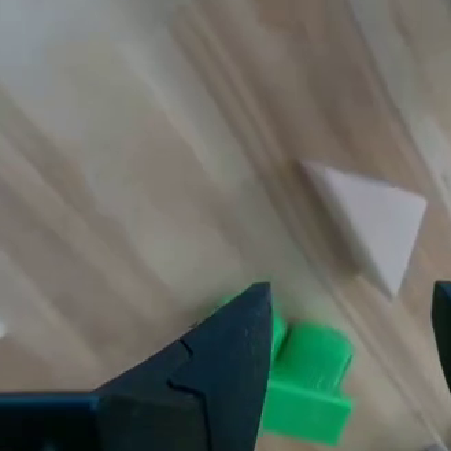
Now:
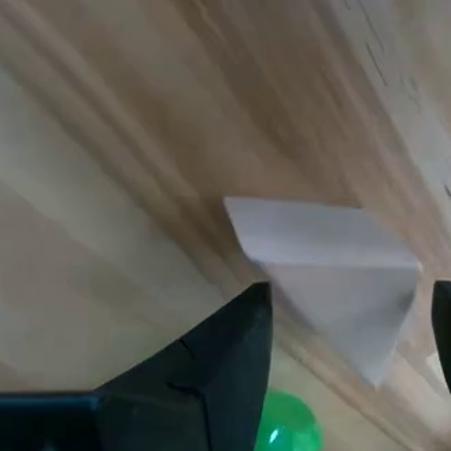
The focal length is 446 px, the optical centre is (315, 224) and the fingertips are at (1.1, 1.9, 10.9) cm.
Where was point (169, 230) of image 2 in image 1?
[264, 180]
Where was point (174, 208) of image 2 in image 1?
[270, 167]
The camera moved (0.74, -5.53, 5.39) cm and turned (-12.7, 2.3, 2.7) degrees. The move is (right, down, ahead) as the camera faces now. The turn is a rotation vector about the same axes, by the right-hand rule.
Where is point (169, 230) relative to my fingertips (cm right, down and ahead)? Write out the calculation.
Same point in image 1: (264, 180)
Lens distortion: small
Corrected for the turn = (264, 180) rotated by (12.7, -2.3, -2.7) degrees = (238, 79)
Shift in y = 79 − 230 = -151 px
Pixels from centre = 79 − 224 = -145 px
Depth = (focal length × move down − pixels from centre × move ahead) / shift = (446 × (-5.53) − (-145) × 5.39) / (-151) = (-2466.38 − (-781.55)) / (-151) = -1684.83 / (-151) = 11.2 cm
Right of the camera = (x − centre x) × depth / focal length = (169 − 315) × 11.2 / 446 = -3.7 cm
Down from the camera = (y − centre y) × depth / focal length = (230 − 224) × 11.2 / 446 = 0.2 cm
Offset = (right, down, depth) − fingertips = (-3.7, 0.2, 11.2) − (1.1, 1.9, 10.9) = (-4.8, -1.7, 0.3) cm
Would closing now pinch that exact spot? maybe
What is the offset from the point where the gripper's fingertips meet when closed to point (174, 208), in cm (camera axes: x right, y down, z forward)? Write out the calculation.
Same point in image 1: (270, 167)
Lens distortion: small
Corrected for the turn = (270, 167) rotated by (12.7, -2.3, -2.7) degrees = (244, 64)
Shift in y = 64 − 208 = -144 px
Pixels from centre = 64 − 224 = -160 px
Depth = (focal length × move down − pixels from centre × move ahead) / shift = (446 × (-5.53) − (-160) × 5.39) / (-144) = (-2466.38 − (-862.4)) / (-144) = -1603.98 / (-144) = 11.1 cm
Right of the camera = (x − centre x) × depth / focal length = (174 − 315) × 11.1 / 446 = -3.5 cm
Down from the camera = (y − centre y) × depth / focal length = (208 − 224) × 11.1 / 446 = -0.4 cm
Offset = (right, down, depth) − fingertips = (-3.5, -0.4, 11.1) − (1.1, 1.9, 10.9) = (-4.6, -2.3, 0.2) cm
Would closing now pinch that exact spot? no
